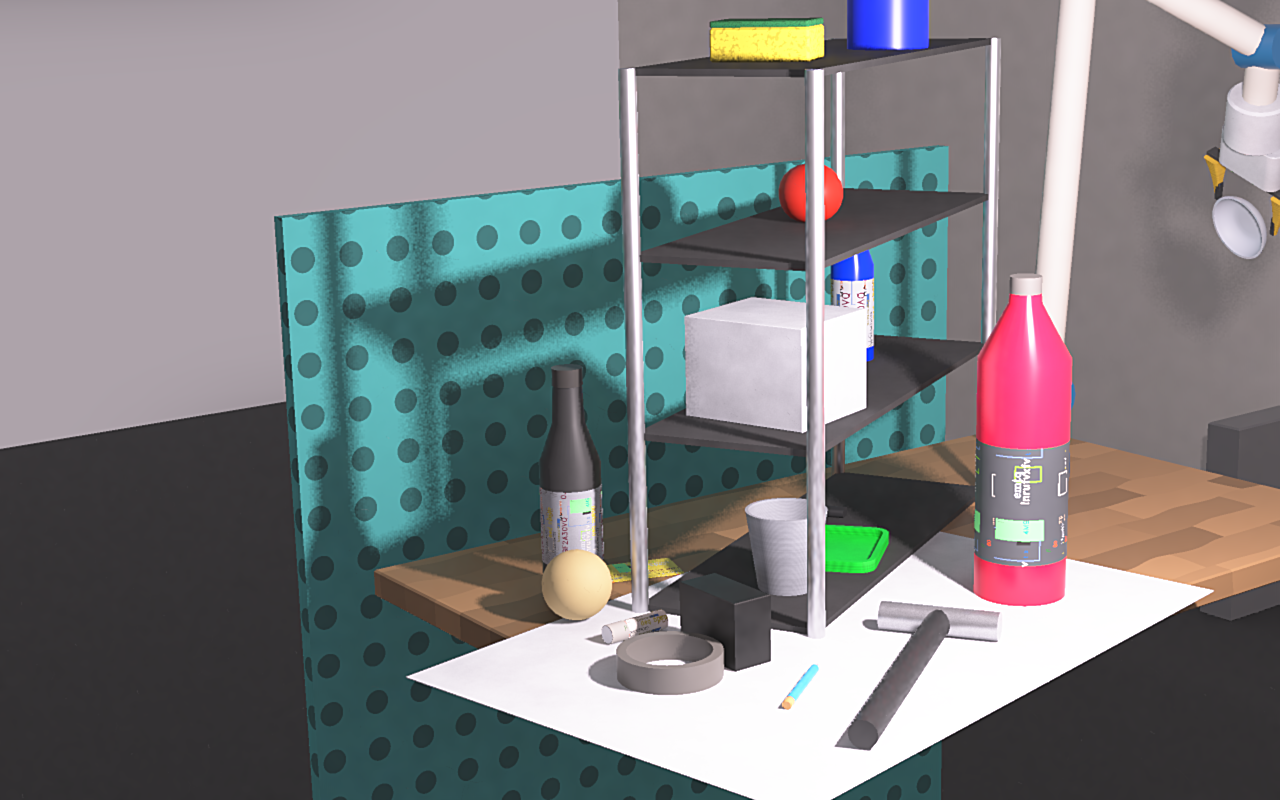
Q: How far is it from the bottle at (1022, 454) over to the ball at (576, 584), in m? Number only.
A: 0.4
Q: Find out if the pen at (800, 687) is farther than 1.3 metres from the camera
(Y/N)
A: Y.
Q: Now find how far the pen at (800, 687) is from the sponge at (766, 40). I need it in m. Number only.
A: 0.6
Q: Judge whether the bottle at (1022, 454) lies more than 4 metres away from the camera. (Y/N)
A: N.
Q: Between the ball at (576, 584) and the spot at (970, 241), which is further from where the shot was taken?
A: spot at (970, 241)
Q: Which has more distance from the camera: the spot at (1139, 308) or the sponge at (766, 40)?
A: spot at (1139, 308)
Q: How far apart, point to point, are the spot at (737, 554) and the spot at (1139, 308), in m? Number only.
A: 3.0
Q: What is the distance between the camera and the spot at (737, 554), in m? Number only.
A: 2.0
